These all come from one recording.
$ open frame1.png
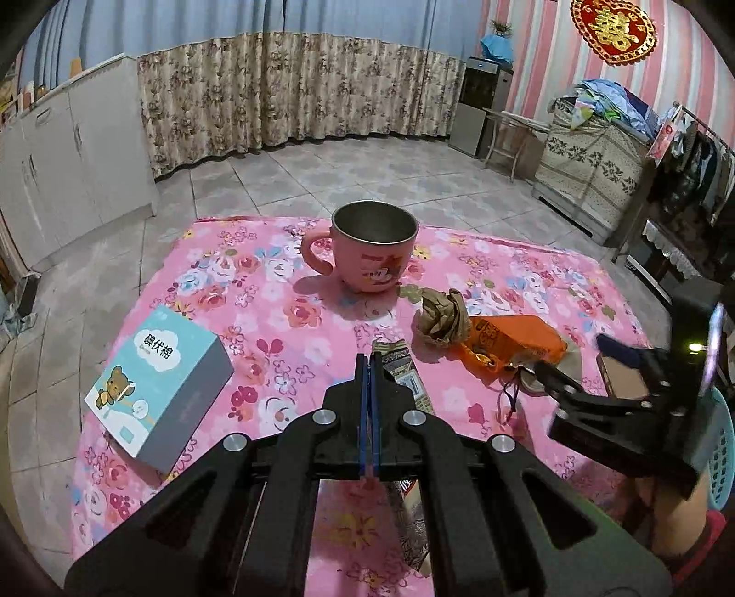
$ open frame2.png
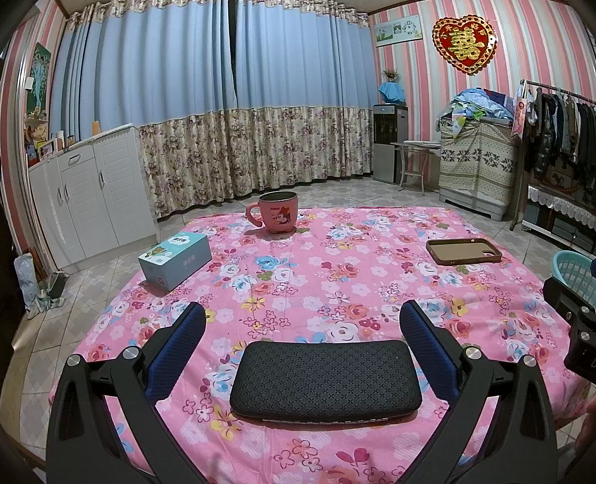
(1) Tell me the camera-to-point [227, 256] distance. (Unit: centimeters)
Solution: Somewhere near 40.0 cm.
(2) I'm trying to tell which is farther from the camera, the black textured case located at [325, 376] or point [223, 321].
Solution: My answer is point [223, 321].
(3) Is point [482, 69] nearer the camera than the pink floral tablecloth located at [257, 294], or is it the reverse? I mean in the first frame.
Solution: The pink floral tablecloth located at [257, 294], by the look of it.
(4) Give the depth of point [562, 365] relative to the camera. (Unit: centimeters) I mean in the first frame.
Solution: About 22.0 cm from the camera.
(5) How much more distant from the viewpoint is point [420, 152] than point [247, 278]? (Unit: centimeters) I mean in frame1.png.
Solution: Around 190.4 cm deeper.
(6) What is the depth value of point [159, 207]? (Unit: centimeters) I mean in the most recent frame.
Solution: 198.2 cm, roughly.
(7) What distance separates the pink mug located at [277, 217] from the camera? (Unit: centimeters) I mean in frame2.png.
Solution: Close to 44.6 cm.
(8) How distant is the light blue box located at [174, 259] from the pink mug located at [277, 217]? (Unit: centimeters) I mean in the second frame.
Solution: 20.8 cm
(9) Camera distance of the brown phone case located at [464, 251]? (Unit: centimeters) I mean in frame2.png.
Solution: Close to 34.7 cm.
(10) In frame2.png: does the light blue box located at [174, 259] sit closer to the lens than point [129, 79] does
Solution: Yes.
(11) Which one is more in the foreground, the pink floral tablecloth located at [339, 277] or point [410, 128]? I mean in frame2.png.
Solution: Should be the pink floral tablecloth located at [339, 277].
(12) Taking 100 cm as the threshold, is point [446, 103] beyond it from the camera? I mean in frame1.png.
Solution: Yes.
